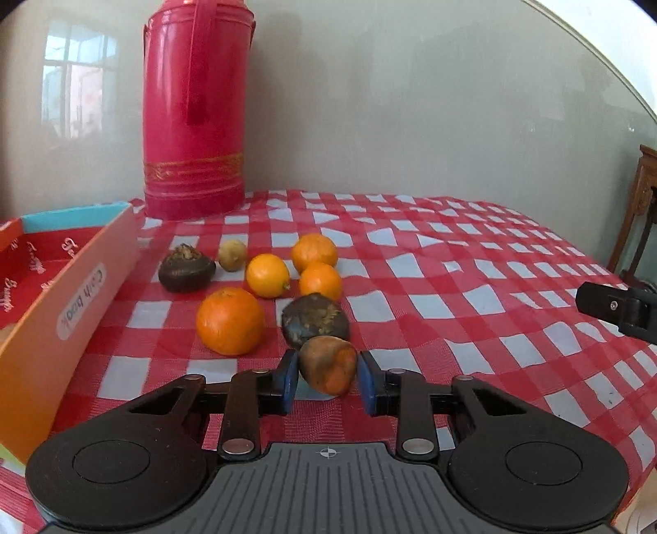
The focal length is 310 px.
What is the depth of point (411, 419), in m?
0.073
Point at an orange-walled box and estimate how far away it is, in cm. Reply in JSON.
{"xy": [70, 296], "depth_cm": 13.9}
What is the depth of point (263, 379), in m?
0.100
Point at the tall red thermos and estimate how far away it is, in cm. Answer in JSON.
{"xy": [195, 111], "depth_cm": 28.2}
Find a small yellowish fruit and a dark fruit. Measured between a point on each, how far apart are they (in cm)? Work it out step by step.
Small yellowish fruit: pixel (232, 256), depth ~ 25.3 cm
Dark fruit: pixel (315, 319), depth ~ 17.7 cm
Offset in the image plane ~ 8.6 cm
Depth offset = 25.3 - 17.7 = 7.6 cm
Straight-line distance = sqrt(offset in the image plane**2 + depth offset**2) = sqrt(8.6**2 + 7.6**2) = 11.5 cm
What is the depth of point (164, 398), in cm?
8.0
